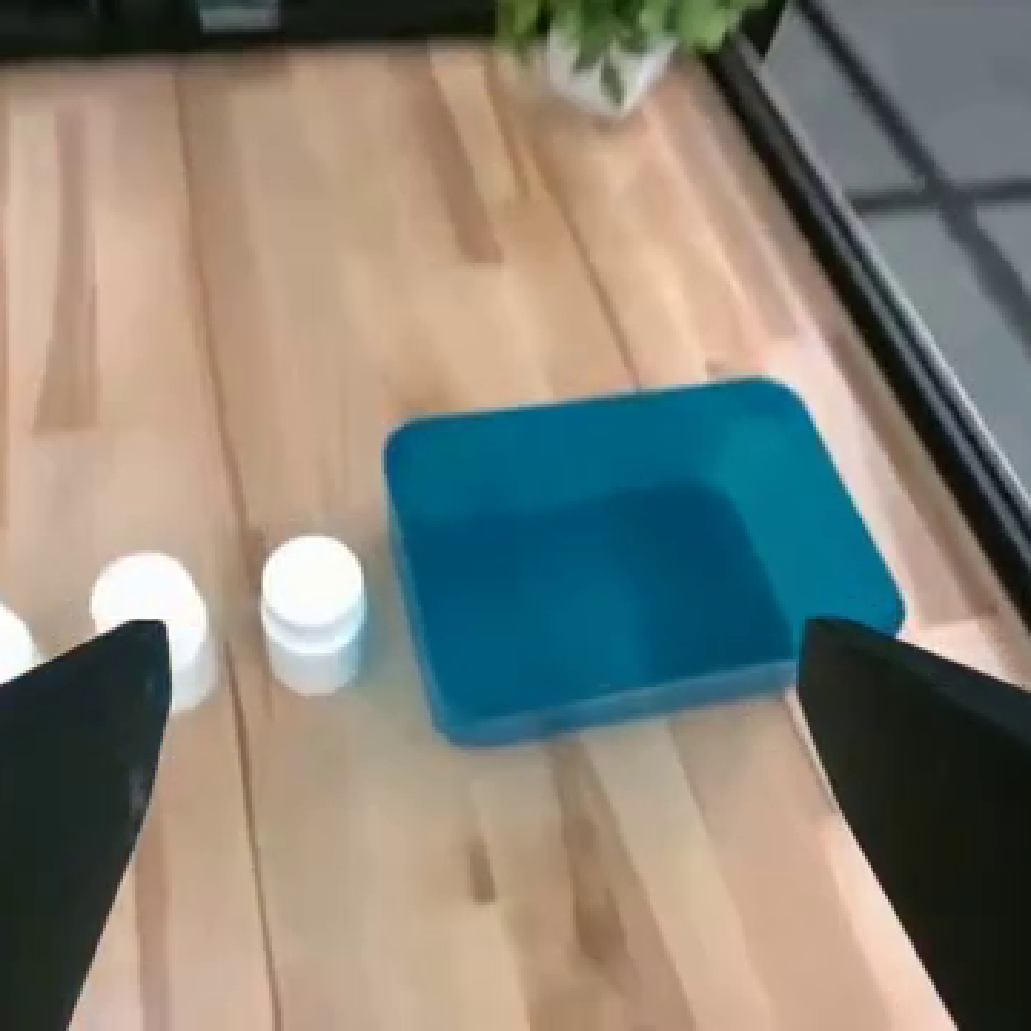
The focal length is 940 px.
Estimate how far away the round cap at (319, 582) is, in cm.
33.8
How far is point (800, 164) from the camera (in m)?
0.57
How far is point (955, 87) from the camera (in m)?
2.14
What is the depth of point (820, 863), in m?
0.37
